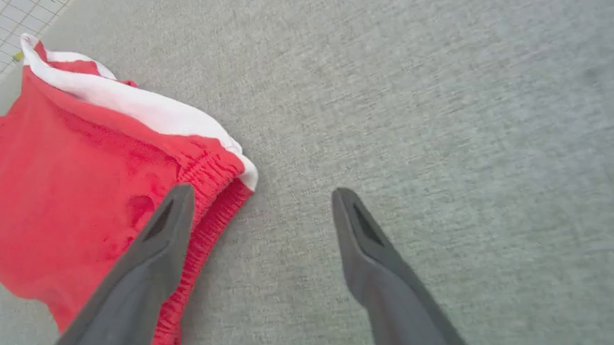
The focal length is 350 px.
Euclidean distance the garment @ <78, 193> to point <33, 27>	1.01 meters.
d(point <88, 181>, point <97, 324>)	0.16 meters.
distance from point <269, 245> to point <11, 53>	1.23 meters.
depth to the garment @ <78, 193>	0.19 meters.
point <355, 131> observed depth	0.14 meters.
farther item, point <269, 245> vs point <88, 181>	Point <88, 181>.
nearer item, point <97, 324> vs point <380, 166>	Point <97, 324>.
